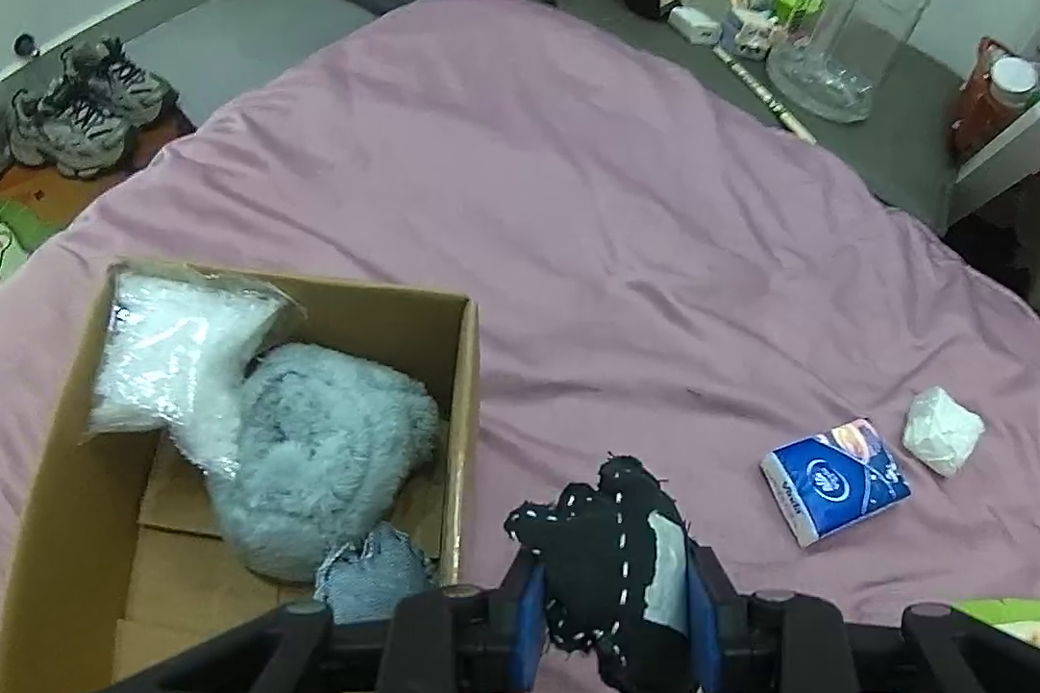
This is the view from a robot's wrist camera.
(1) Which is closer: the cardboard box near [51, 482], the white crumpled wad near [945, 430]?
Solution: It's the cardboard box.
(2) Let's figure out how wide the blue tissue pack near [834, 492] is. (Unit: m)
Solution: About 0.052 metres, judging by the image.
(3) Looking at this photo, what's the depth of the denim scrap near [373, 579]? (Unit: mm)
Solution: Roughly 244 millimetres.
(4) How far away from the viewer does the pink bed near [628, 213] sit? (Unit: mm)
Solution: Close to 442 millimetres.
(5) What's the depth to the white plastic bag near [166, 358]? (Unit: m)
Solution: Somewhere near 0.219 metres.
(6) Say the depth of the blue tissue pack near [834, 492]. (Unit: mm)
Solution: Depth: 355 millimetres.
